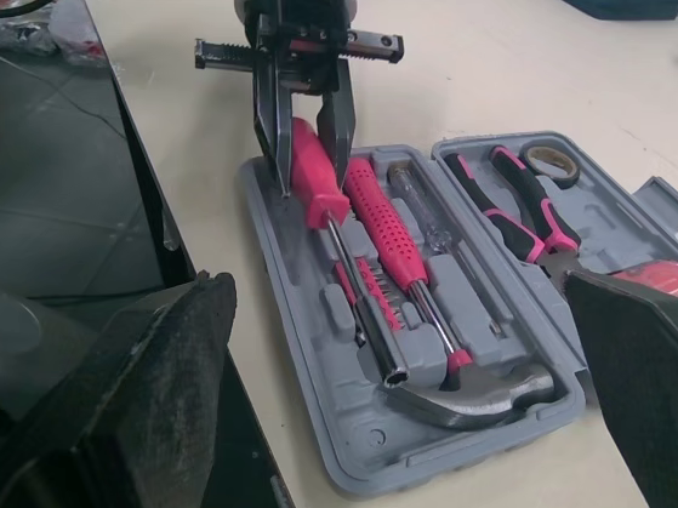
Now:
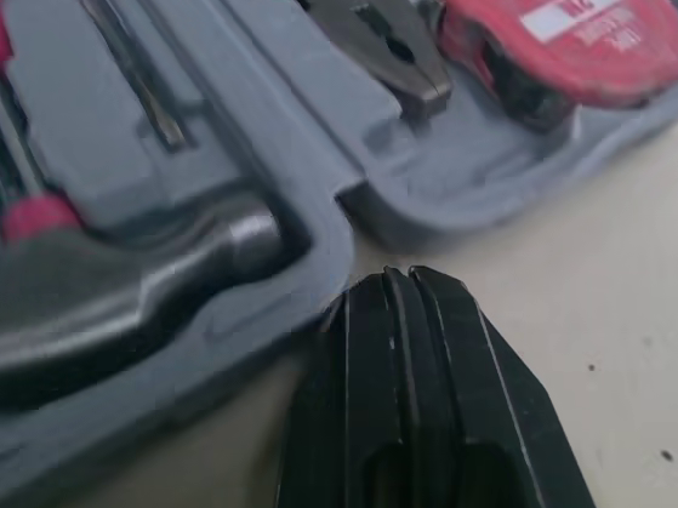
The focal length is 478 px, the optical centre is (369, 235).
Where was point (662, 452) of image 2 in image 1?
out of view
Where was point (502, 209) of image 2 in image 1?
hidden
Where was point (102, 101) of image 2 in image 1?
[474, 311]
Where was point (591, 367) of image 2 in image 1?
out of view
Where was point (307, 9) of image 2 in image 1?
[549, 277]
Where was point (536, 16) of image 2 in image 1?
hidden
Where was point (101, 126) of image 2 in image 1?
[476, 323]
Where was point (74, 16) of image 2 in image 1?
[454, 267]
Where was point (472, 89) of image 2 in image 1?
hidden
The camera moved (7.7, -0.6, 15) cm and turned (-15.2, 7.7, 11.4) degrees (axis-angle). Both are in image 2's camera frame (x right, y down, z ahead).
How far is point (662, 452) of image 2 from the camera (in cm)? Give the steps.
In image 1: out of view, so can't triangulate
Estimated depth ≈ 9.2 cm
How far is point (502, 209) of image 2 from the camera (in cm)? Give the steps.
In image 1: hidden, so can't triangulate
Estimated depth ≈ 9.6 cm
